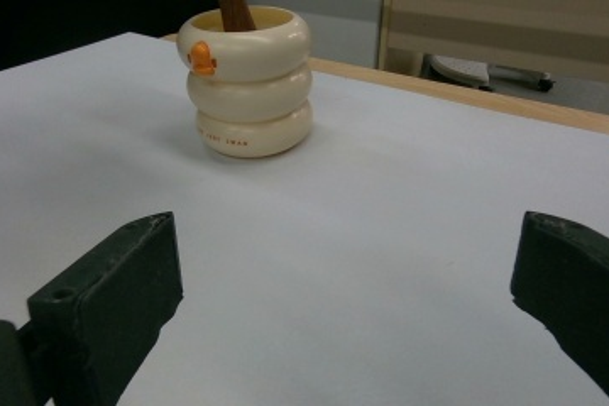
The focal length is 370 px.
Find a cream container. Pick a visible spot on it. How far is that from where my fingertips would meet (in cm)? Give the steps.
Where the fingertips would meet: pixel (342, 230), depth ≈ 11.2 cm
Cream container: pixel (251, 75), depth ≈ 26.1 cm
Ahead = object depth - fingertip depth = 26.1 - 11.2 = 14.9 cm
Right of the fingertips ≈ -5.3 cm
Down from the fingertips ≈ -10.0 cm
Straight-line distance = √(ahead² + right² + down²) = √(14.9² + (-5.3)² + (-10.0)²) = 18.7 cm
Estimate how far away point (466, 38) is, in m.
1.28
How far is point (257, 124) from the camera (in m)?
0.29
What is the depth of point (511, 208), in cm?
26.0
